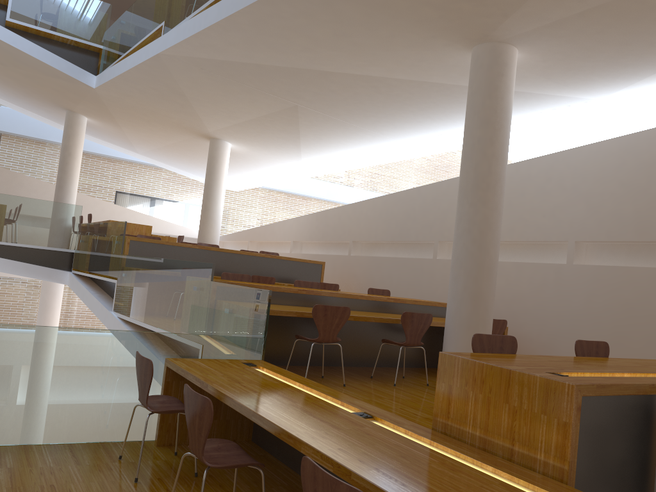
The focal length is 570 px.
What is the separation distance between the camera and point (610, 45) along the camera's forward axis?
5.01m

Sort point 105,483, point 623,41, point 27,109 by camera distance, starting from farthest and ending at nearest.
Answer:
point 27,109 > point 623,41 > point 105,483

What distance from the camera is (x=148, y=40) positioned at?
8.01 metres

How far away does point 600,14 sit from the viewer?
4.52 metres

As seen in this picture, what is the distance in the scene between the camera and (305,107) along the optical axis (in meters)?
8.31

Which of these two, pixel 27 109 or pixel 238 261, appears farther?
pixel 27 109

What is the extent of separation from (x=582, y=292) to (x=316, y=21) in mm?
4008

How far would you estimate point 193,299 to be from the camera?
18.4 ft

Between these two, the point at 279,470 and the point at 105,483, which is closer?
the point at 105,483

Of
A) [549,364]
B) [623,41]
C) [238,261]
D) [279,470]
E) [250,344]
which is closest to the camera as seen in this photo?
[549,364]

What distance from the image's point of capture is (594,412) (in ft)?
7.50

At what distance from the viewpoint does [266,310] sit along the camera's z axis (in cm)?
446

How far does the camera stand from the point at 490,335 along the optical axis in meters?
3.37

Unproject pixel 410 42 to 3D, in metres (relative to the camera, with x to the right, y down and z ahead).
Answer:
(0.81, -1.99, 5.57)

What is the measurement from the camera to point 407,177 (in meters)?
9.21

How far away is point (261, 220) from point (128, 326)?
6.86 meters

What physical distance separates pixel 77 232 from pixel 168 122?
2.77m

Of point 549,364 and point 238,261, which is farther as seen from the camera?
point 238,261

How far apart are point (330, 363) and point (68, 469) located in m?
3.09

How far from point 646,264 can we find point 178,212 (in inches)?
475

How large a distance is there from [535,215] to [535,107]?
130cm

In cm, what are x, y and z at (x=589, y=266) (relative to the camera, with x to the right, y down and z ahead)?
(284, 22, 619)

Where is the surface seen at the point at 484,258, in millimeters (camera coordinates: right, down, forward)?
(1416, 113, 5135)
